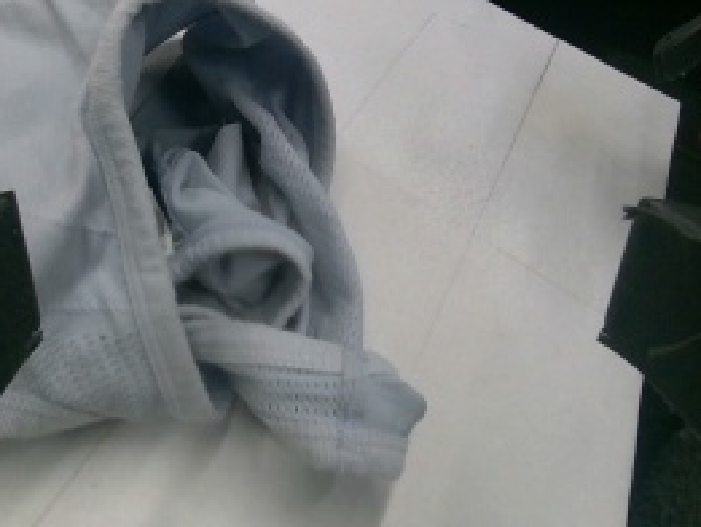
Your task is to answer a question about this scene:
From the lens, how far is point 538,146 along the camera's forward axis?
39.9cm

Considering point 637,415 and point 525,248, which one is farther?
point 525,248

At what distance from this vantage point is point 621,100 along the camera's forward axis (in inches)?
18.19

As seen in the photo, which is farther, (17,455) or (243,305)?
(243,305)

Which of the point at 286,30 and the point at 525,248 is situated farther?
the point at 525,248

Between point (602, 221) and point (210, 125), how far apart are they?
0.812ft

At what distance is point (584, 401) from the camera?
292mm

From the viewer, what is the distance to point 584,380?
0.984 feet

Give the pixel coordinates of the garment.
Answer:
(157,200)

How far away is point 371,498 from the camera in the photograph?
0.226 meters

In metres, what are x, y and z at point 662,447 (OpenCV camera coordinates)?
(0.143, 0.086, 0.287)

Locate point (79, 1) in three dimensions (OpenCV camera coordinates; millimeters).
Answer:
(-103, -100, 211)

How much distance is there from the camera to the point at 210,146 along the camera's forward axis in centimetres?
26.2

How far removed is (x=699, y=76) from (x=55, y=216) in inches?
47.09

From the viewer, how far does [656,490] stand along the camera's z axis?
27.5cm

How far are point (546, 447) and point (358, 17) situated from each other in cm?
30.4

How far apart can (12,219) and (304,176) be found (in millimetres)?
165

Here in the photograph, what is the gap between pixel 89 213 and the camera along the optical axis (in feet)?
0.572
